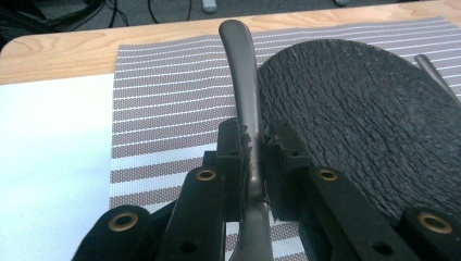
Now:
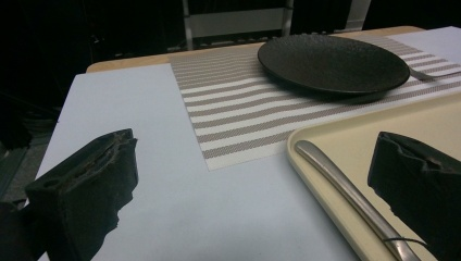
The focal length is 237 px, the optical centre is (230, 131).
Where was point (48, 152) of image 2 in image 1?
out of view
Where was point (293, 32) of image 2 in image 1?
out of view
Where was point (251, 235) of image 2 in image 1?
out of view
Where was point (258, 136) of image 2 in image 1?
out of view
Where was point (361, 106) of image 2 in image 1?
hidden
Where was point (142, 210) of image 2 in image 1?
out of view
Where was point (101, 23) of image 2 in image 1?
out of view
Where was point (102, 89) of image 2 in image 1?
out of view
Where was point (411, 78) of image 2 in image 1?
out of view
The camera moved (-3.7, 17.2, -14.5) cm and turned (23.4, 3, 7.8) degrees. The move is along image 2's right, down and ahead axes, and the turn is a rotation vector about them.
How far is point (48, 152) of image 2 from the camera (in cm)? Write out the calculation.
In image 1: out of view, so can't triangulate
Depth ≈ 22.5 cm
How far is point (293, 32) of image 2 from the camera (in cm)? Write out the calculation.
In image 1: out of view, so can't triangulate
Depth ≈ 240.8 cm
